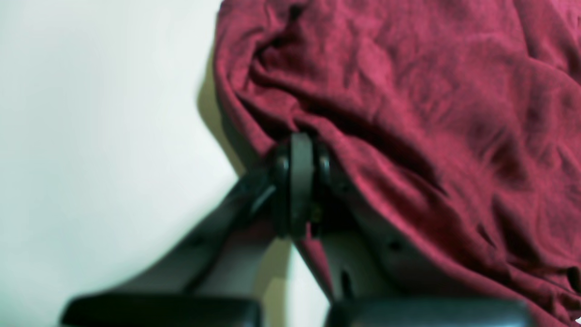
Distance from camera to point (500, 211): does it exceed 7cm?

yes

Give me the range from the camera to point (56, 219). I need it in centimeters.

Measured from the camera, point (56, 219) is 9.6cm away.

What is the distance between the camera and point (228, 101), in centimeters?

Point (228, 101) has a depth from the camera of 11.3cm.

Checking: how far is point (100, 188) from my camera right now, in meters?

In this image, the depth of point (100, 188) is roughly 0.101m.

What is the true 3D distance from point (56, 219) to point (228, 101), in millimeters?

The distance from point (56, 219) to point (228, 101) is 83mm.

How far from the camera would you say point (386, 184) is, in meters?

The camera is separated from point (386, 184) by 0.128m.

